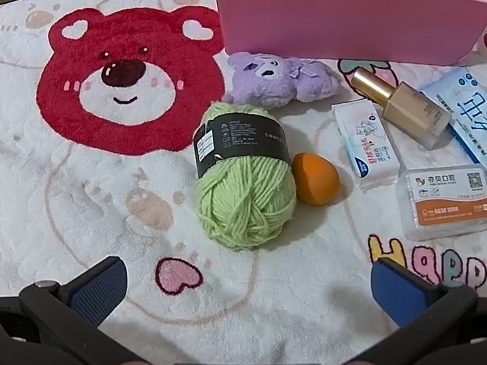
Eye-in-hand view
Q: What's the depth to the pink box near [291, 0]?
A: approx. 32.5 cm
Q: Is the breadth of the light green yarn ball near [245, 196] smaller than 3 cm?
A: no
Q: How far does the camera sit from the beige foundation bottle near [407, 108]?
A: approx. 34.5 cm
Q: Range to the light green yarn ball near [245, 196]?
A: approx. 26.8 cm
